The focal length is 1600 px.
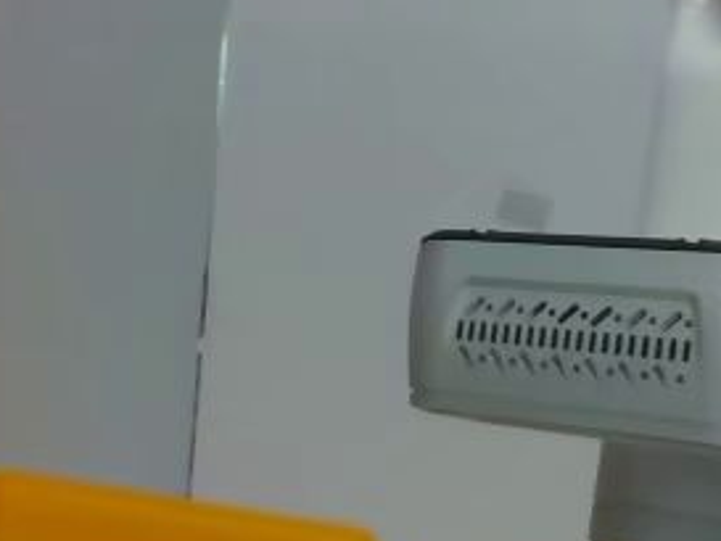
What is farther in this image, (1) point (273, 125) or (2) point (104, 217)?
(1) point (273, 125)

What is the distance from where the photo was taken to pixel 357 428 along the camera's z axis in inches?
38.55

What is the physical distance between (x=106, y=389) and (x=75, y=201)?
0.115 m

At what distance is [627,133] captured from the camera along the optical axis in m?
0.932

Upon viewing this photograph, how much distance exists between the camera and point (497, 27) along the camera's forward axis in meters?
0.953

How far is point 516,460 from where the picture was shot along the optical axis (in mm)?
951

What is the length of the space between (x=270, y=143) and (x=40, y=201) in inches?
8.01

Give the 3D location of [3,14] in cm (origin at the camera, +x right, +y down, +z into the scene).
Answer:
(-17.4, -12.5, 78.4)

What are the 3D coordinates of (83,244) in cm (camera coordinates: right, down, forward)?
(-15.0, -1.4, 86.6)

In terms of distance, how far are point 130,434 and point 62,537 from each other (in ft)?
0.789

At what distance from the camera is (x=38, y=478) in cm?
70.6

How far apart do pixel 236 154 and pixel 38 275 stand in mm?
205

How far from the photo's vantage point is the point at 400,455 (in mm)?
971

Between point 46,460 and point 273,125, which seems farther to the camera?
point 273,125

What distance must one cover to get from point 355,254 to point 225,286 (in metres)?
0.087

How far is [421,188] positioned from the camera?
966 millimetres

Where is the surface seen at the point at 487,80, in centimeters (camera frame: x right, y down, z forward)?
(7.4, -11.2, 95.5)

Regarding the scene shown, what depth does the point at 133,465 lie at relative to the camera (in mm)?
943

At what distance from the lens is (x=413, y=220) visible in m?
0.968

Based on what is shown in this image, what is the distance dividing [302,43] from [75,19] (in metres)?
0.184
